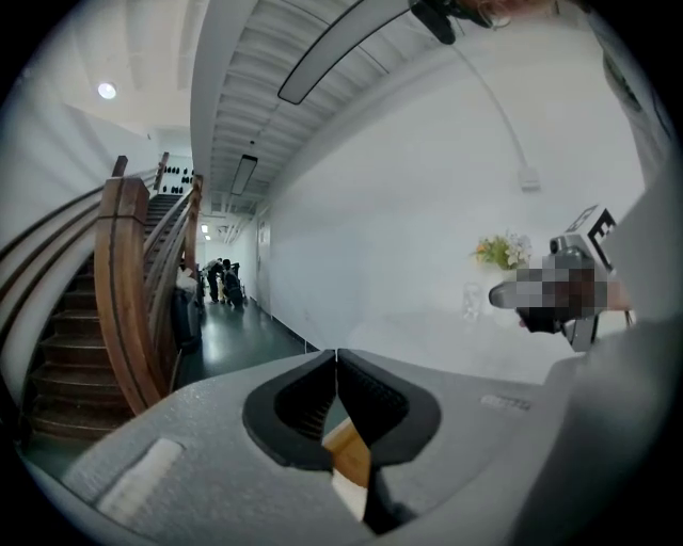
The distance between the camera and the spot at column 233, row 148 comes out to 1.72 metres.
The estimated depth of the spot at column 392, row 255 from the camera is 0.95 metres.
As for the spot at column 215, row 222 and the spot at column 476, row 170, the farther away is the spot at column 215, row 222.
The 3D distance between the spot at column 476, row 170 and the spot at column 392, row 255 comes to 0.65 metres.
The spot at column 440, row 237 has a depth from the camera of 0.73 metres.
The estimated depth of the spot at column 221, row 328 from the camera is 2.13 metres.
